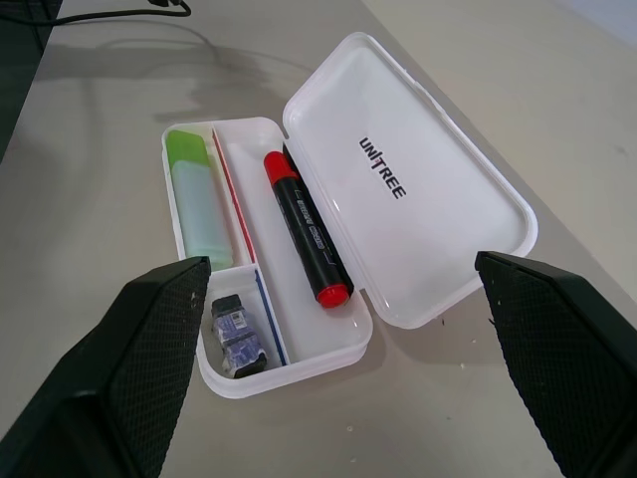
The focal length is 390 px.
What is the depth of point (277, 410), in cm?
18.5
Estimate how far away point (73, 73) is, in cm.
34.2
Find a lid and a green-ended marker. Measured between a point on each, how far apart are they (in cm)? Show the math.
Lid: pixel (410, 199), depth ~ 21.7 cm
Green-ended marker: pixel (204, 231), depth ~ 22.6 cm
Offset in the image plane ~ 11.8 cm
Depth offset = 22.6 - 21.7 = 0.9 cm
Straight-line distance = sqrt(offset in the image plane**2 + depth offset**2) = sqrt(11.8**2 + 0.9**2) = 11.8 cm
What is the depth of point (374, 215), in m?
0.23
